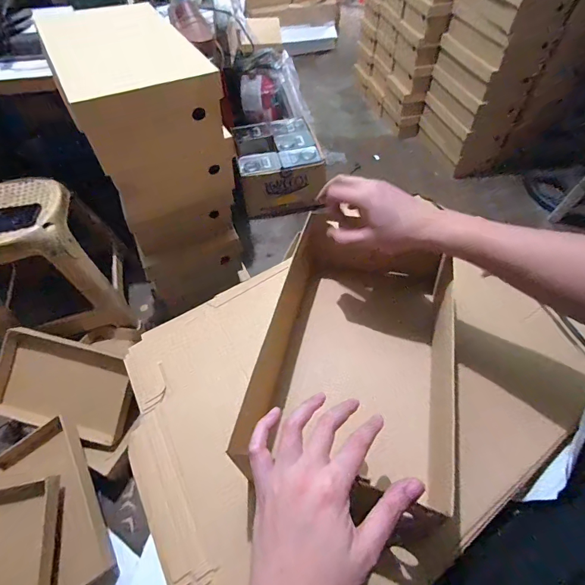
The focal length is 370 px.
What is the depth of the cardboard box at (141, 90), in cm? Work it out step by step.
Edge pixels: (114, 6), (174, 165)
Physical size: about 28.8 cm
Size in pixels = sqrt((174 - 114)^2 + (165 - 6)^2) = 170 px
Depth = focal length * physical size / size in pixels = 370 * 28.8 / 170 = 62.7 cm
